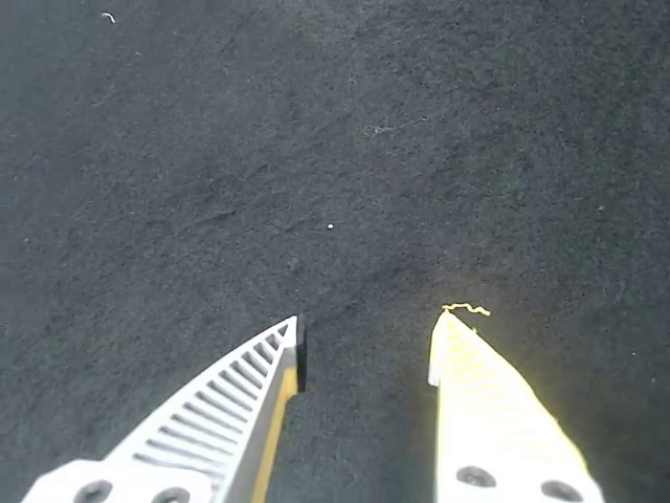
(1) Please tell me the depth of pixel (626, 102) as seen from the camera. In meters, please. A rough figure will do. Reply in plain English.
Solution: That's 0.20 m.
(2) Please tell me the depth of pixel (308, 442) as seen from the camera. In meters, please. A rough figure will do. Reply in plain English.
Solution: That's 0.17 m.
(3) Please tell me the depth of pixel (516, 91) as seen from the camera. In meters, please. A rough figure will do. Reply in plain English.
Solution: That's 0.21 m.
